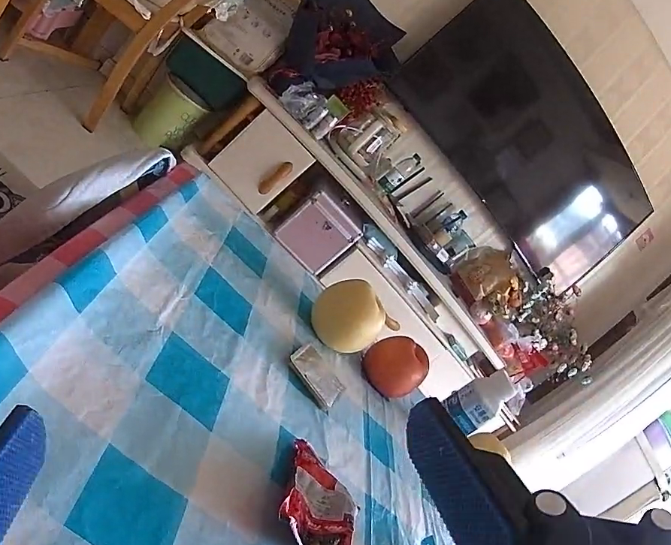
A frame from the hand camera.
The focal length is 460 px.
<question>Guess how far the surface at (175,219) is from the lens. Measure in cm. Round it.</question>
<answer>41</answer>
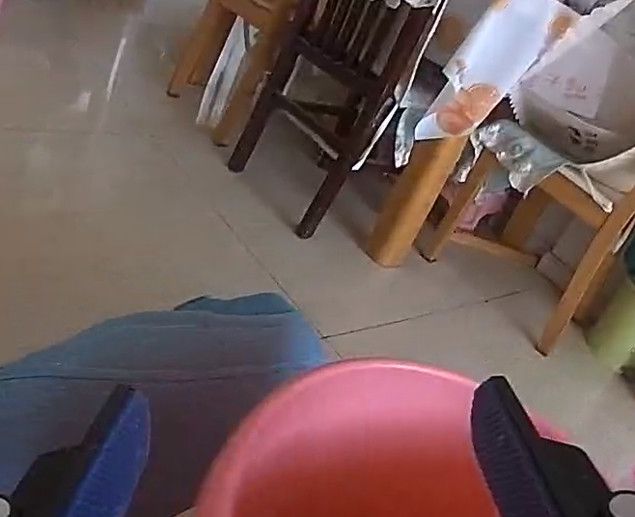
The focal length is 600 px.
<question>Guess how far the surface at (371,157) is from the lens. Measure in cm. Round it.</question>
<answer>141</answer>
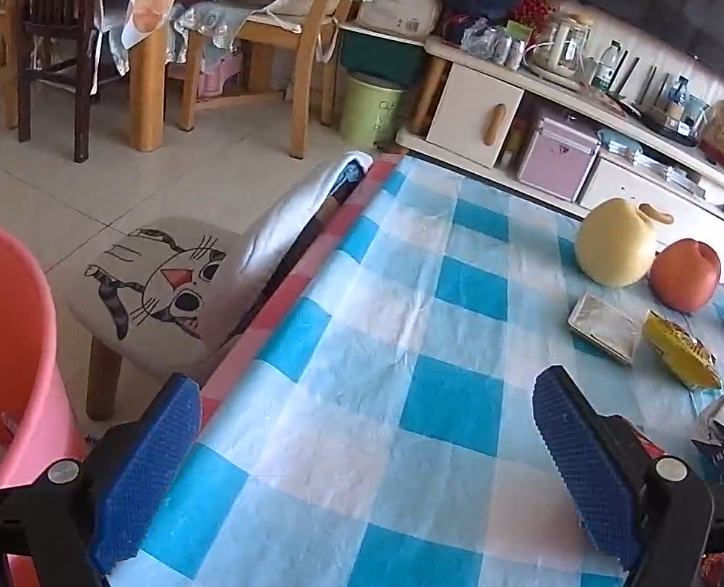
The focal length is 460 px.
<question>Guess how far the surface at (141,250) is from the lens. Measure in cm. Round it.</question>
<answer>56</answer>
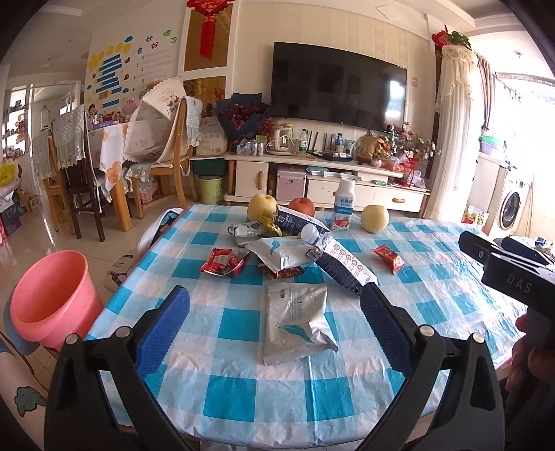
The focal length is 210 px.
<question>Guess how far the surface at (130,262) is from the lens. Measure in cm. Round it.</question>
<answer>64</answer>
